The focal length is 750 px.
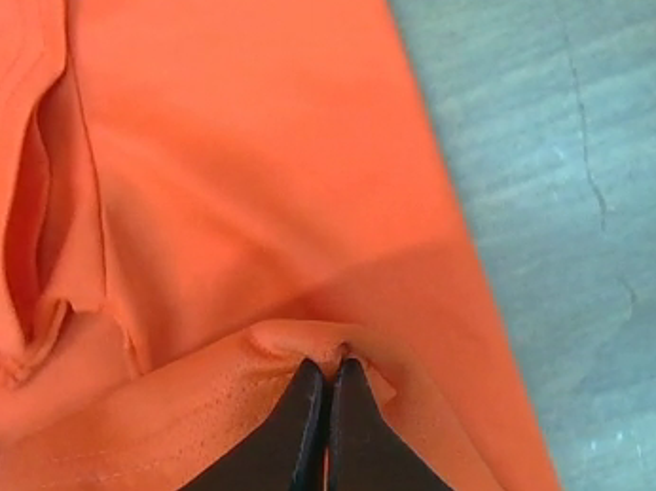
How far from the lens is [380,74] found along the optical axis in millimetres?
204

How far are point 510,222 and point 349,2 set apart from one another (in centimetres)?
7.5

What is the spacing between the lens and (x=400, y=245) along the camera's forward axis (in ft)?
0.670

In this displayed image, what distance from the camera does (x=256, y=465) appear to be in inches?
3.61

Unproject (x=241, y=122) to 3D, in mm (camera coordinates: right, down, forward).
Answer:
(-23, -33, 207)

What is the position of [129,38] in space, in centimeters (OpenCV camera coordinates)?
(-5.4, -5.6, 20.9)

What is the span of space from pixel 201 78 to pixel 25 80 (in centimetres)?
4.7

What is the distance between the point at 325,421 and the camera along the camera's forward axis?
0.115 m

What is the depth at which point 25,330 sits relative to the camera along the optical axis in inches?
8.01

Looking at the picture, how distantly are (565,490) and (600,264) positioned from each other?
0.067 meters

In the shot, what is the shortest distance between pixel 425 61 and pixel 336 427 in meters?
0.130

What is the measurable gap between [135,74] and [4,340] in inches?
3.14

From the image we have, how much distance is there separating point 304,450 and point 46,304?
13.3cm

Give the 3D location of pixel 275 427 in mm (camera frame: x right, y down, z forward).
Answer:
(-7, 26, 106)

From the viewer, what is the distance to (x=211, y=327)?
209mm

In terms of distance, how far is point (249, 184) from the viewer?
20.6 centimetres

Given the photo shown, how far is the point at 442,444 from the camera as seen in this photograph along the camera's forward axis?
0.633ft

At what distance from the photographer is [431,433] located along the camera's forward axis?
0.193m
